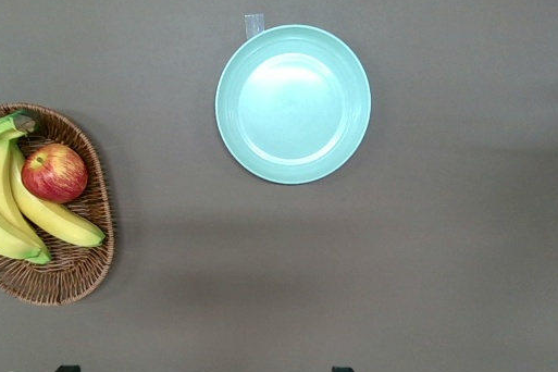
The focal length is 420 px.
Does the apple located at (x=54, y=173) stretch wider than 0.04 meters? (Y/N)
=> Y
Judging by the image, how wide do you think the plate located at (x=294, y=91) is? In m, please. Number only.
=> 0.197
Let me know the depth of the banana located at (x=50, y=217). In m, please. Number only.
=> 0.544
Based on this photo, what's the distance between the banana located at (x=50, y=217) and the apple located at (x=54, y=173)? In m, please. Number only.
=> 0.066
